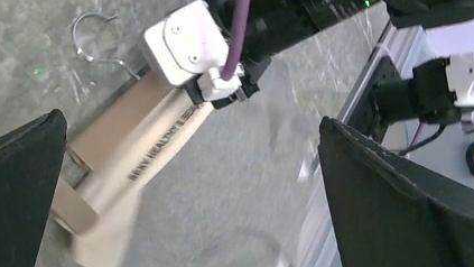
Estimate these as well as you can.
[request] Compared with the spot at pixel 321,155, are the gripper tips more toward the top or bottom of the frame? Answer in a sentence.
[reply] The gripper tips are closer to the top edge than the spot at pixel 321,155.
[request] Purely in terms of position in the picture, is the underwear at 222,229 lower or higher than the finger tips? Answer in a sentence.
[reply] The underwear at 222,229 is lower in the picture.
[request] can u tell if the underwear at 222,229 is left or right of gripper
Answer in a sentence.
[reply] To bring the tool in line with the underwear at 222,229, nudge it right.
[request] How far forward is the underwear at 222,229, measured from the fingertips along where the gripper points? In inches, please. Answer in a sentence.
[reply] To be level with the underwear at 222,229, the gripper must still advance 3.1 in.
